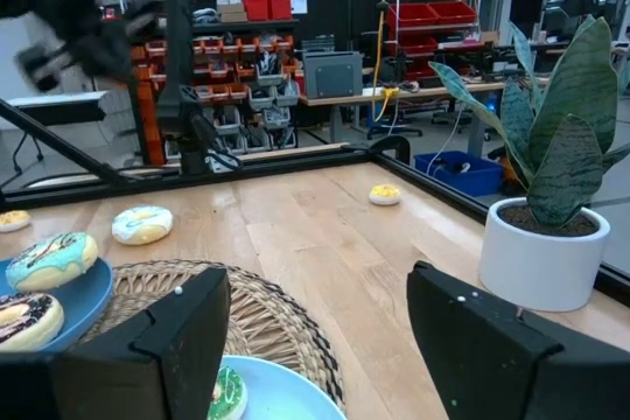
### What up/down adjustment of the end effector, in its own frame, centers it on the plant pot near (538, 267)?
down by 10.4 centimeters

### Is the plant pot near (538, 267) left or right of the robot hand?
right

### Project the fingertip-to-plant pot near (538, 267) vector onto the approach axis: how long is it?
19.5 centimeters

